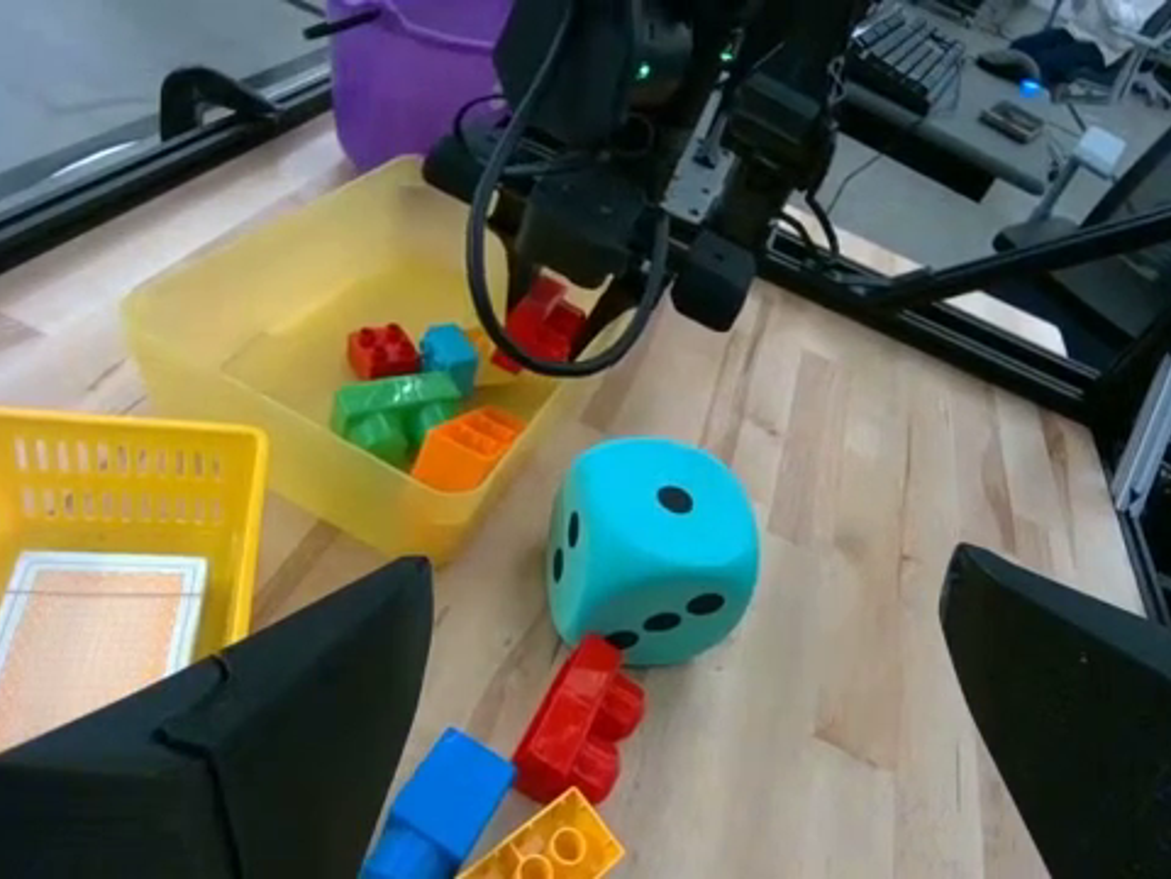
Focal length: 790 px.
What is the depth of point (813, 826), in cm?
35.0
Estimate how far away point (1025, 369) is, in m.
0.70
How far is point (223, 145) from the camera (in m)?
0.56
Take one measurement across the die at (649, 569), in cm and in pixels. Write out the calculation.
Real size ≈ 10.4 cm
Opposite edges: (634, 662), (671, 440)
Apparent size = √((671 - 634)² + (662 - 440)²) = 225 px
